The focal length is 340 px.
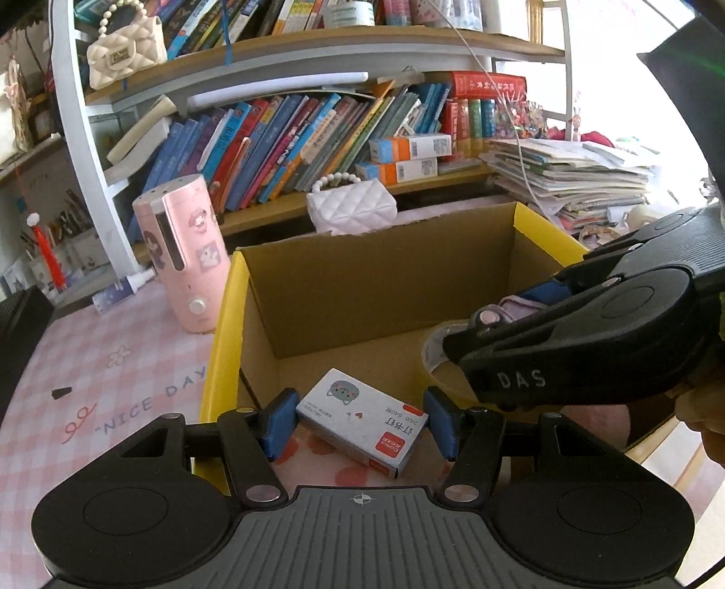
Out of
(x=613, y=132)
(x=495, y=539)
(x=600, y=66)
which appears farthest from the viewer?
(x=613, y=132)

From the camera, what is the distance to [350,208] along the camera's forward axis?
1.559 feet

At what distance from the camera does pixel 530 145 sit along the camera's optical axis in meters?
0.469

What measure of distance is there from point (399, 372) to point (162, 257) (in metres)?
0.256

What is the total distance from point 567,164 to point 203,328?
21.96 inches

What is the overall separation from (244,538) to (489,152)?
0.709 metres

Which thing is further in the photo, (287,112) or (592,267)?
(287,112)

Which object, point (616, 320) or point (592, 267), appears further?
point (592, 267)

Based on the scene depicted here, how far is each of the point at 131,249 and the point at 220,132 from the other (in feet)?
0.805

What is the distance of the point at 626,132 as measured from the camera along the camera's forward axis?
1.003 metres

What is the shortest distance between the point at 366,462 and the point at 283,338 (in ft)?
0.587

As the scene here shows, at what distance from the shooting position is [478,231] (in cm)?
26.8

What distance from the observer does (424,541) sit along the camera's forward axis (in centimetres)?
4.7

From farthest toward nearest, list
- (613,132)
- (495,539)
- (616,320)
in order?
(613,132) > (616,320) > (495,539)

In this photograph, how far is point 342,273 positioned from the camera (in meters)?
0.265

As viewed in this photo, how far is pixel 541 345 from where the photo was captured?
0.282 ft

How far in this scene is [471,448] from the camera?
7.8 centimetres

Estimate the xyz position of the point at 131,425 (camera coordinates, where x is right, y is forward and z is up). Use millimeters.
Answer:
(-222, 255, -107)

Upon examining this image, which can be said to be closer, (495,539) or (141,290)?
(495,539)

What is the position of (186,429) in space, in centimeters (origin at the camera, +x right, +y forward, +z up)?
(-5.3, 8.6, -3.5)

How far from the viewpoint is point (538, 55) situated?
51.4cm

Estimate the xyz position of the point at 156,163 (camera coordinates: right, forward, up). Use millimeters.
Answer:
(-356, 460, 255)

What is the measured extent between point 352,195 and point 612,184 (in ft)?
1.448
